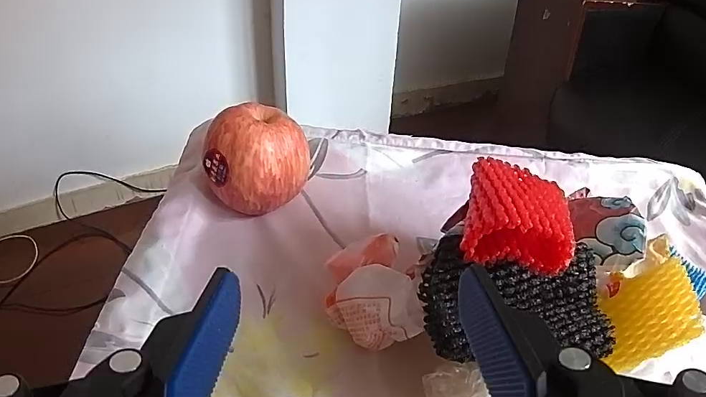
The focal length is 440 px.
Q1. Judging by the image, how wide do you think the apple is?
A1. 7.8 centimetres

Q2. Depth of the apple from the viewer?
A2. 30.1 centimetres

